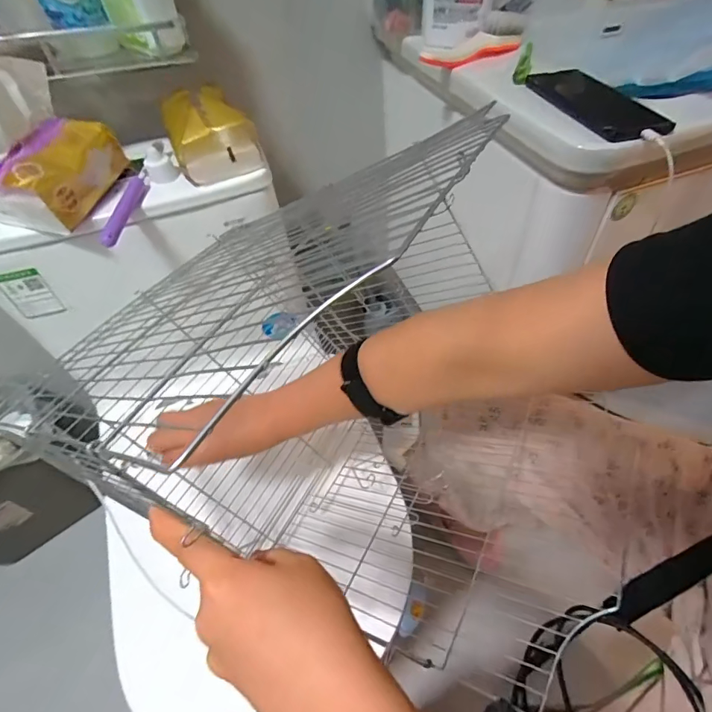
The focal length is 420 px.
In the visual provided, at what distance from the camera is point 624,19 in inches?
26.64

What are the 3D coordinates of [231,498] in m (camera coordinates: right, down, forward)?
(-0.151, 0.179, 0.571)

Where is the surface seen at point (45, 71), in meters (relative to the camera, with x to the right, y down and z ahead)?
(-0.333, -0.313, 0.491)

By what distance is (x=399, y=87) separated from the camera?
0.707 metres

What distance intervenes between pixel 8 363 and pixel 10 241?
453mm

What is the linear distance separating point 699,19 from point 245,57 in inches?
33.17

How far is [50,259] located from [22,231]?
0.110m

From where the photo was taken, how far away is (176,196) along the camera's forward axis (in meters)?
0.537

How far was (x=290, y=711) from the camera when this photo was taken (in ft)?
0.639

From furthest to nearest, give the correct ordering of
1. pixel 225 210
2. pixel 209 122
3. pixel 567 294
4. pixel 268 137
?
pixel 268 137
pixel 225 210
pixel 209 122
pixel 567 294

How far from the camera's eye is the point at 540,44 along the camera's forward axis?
0.690m

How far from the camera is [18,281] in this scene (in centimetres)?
54.6

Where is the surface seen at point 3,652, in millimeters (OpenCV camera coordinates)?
(-712, 607, 1005)

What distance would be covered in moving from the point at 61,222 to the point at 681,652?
75.3 cm

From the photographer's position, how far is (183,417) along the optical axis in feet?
1.474

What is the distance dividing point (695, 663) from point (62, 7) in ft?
3.000

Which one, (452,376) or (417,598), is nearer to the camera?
(452,376)

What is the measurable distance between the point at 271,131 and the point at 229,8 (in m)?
0.280

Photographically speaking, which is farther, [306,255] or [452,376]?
[306,255]

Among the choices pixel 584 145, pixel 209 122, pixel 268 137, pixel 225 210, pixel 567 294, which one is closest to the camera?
pixel 567 294

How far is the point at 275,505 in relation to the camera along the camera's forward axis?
1.941ft

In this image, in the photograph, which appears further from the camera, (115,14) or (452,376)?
(115,14)

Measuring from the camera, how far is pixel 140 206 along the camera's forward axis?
52.6 centimetres
